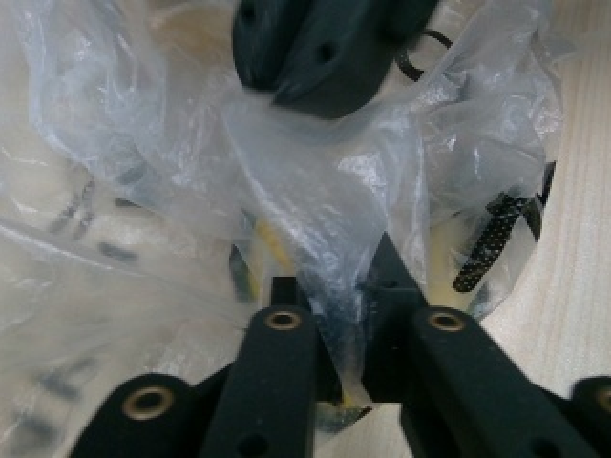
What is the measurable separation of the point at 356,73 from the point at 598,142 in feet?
0.42

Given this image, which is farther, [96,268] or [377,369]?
[96,268]

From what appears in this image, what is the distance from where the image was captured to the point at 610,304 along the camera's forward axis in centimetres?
12.7

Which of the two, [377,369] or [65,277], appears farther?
[65,277]

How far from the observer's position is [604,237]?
0.447ft

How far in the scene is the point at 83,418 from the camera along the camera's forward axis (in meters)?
0.11

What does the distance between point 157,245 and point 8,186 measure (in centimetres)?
5.4

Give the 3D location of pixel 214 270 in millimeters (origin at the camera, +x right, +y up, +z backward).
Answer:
(-26, -12, -120)

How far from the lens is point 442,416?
0.06 m

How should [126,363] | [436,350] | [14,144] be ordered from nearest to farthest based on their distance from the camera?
[436,350], [126,363], [14,144]

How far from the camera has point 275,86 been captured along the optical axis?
0.07 meters

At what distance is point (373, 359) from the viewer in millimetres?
74

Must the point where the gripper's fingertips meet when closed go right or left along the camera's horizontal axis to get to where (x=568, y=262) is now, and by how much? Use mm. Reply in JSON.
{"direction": "right", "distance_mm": 75}

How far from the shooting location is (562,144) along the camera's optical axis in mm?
152

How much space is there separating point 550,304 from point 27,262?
0.16 m

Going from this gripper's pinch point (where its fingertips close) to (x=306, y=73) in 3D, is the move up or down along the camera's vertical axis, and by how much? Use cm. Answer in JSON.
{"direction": "up", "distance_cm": 3.4}

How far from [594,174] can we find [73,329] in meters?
0.18

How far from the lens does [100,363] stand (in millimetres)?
114

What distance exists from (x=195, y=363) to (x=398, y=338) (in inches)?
2.56

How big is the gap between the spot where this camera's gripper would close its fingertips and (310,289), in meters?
0.03

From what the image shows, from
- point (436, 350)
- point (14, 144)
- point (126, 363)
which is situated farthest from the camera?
point (14, 144)

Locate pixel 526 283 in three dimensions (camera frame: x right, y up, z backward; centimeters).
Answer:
(6.8, -1.7, -12.9)

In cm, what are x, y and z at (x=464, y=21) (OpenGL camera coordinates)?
(6.7, 8.7, -17.3)

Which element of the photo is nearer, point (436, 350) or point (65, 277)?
point (436, 350)

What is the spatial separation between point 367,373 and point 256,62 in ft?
0.19

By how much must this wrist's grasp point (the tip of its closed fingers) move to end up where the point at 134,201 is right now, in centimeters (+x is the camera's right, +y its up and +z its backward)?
(-6.0, 1.6, -1.0)

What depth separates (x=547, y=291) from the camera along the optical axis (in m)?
0.13
